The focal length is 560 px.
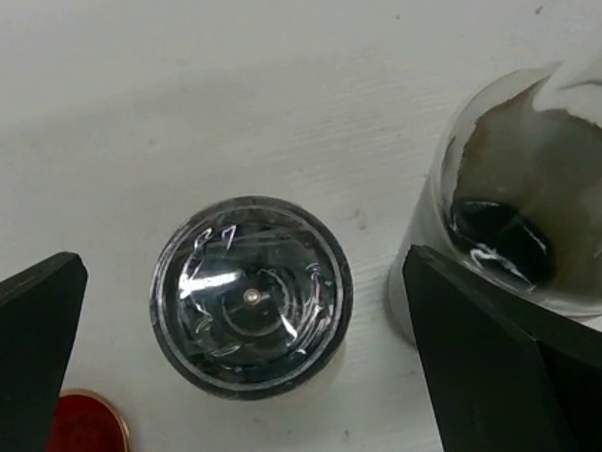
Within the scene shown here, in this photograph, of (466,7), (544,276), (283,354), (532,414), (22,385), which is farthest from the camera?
(466,7)

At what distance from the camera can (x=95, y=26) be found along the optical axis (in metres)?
0.363

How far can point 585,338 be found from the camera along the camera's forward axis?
0.090 m

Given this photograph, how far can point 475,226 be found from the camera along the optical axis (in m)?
0.144

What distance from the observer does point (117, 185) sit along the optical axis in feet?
1.071

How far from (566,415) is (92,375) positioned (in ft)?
0.878

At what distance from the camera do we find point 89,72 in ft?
1.153

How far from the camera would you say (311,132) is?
0.331 meters

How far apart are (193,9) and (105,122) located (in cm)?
9.8

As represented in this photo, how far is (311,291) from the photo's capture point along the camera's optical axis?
17.0 centimetres

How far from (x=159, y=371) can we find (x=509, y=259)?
0.684ft

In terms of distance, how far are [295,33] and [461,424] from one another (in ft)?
0.955

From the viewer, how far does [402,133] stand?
329 millimetres

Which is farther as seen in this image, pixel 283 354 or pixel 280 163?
pixel 280 163

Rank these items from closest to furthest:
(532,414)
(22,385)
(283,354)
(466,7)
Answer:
(532,414) < (22,385) < (283,354) < (466,7)

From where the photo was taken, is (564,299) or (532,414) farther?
(564,299)

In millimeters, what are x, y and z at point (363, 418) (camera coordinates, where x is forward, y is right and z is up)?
(283, 30, -93)

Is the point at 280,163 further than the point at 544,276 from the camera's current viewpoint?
Yes

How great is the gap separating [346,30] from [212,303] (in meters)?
0.241

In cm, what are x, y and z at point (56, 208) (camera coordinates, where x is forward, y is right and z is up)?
(32.3, -14.5, 1.0)

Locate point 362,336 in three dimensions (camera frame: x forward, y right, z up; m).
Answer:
(0.295, 0.031, -0.056)

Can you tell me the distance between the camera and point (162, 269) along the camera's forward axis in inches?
6.93

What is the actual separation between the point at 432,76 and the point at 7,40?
0.283 meters
